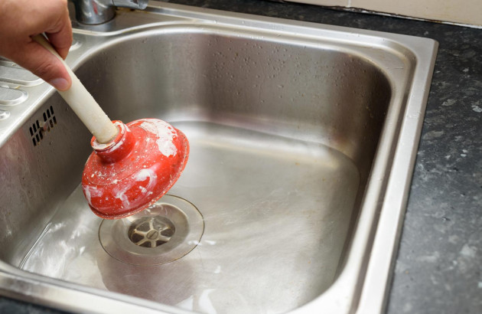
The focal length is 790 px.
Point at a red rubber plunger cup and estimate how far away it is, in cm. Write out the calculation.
Position in the image: (134, 168)
Edges: (89, 204), (180, 131)
Apparent size = sqrt((180 - 89)^2 + (204 - 131)^2) = 117 px
Physical size ≈ 9.9 cm
Distance from the camera = focal length * physical size / apparent size = 790 * 9.9 / 117 = 66.8 cm
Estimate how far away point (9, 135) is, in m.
0.686
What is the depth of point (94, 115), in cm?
63.8
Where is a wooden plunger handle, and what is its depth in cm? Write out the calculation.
Position in the image: (83, 102)
Edges: (37, 34), (109, 141)
Apparent size = sqrt((109 - 37)^2 + (141 - 34)^2) = 129 px
Physical size ≈ 10.3 cm
Distance from the camera = focal length * physical size / apparent size = 790 * 10.3 / 129 = 63.1 cm
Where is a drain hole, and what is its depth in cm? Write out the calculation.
Position in the image: (151, 231)
Edges: (127, 234), (175, 227)
Apparent size = sqrt((175 - 127)^2 + (234 - 227)^2) = 49 px
Physical size ≈ 4.8 cm
Distance from the camera = focal length * physical size / apparent size = 790 * 4.8 / 49 = 77.4 cm
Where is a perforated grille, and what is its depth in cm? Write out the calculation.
Position in the image: (43, 125)
Edges: (32, 142), (53, 107)
Apparent size = sqrt((53 - 32)^2 + (142 - 107)^2) = 41 px
Physical size ≈ 3.7 cm
Distance from the camera = focal length * physical size / apparent size = 790 * 3.7 / 41 = 71.3 cm
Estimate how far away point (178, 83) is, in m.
0.873
